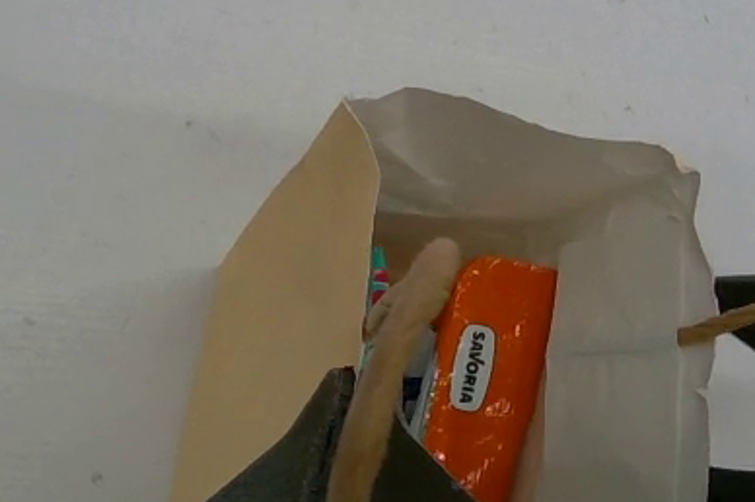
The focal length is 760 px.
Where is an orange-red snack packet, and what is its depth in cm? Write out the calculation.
Location: (487, 374)
Edge pixels: (437, 376), (535, 392)
Size in pixels = sqrt((535 - 437)^2 + (392 - 376)^2) = 99 px
Real size: about 2.6 cm
Depth = focal length * real size / size in pixels = 760 * 2.6 / 99 = 20.0 cm
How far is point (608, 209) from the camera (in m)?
0.188
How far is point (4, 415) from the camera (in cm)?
29.2
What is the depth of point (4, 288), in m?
0.301
